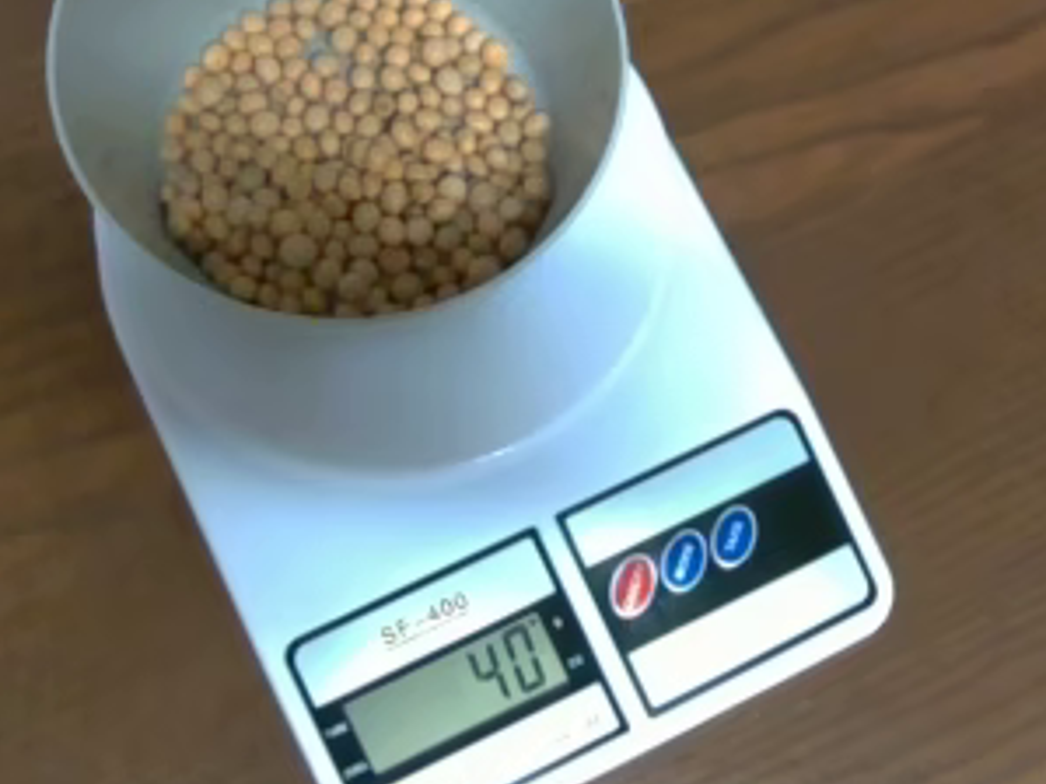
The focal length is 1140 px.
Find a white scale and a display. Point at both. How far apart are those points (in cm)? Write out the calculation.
White scale: at (523, 603), depth: about 28.1 cm
Display: at (502, 670), depth: about 27.9 cm
Difference in the image plane: about 1.7 cm
Depth difference = 28.1 - 27.9 = 0.2 cm
Total distance = sqrt(difference in the image plane^2 + depth difference^2) = sqrt(1.7^2 + 0.2^2) = 1.7 cm
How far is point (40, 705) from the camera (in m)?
0.286
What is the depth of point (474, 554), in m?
0.280
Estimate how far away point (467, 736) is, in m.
0.277
